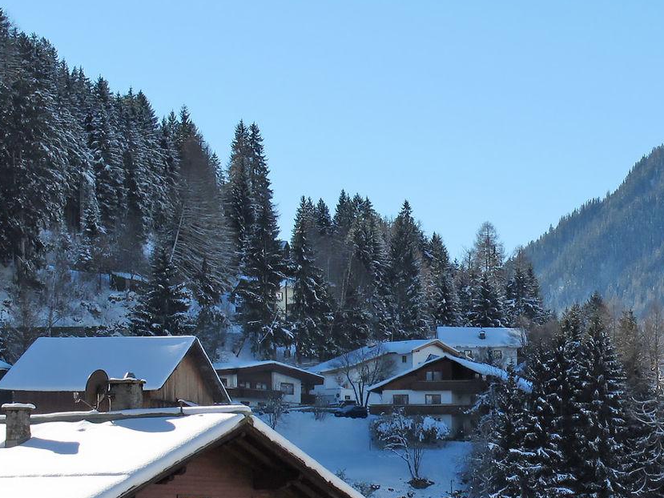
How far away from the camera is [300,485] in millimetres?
32894

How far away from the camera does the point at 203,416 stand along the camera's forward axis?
1245 inches

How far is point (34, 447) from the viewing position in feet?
106

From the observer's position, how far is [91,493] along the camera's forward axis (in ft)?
94.6

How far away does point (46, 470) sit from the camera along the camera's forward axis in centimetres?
3064

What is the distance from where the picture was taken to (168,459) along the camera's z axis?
1176 inches

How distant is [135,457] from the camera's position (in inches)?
1187
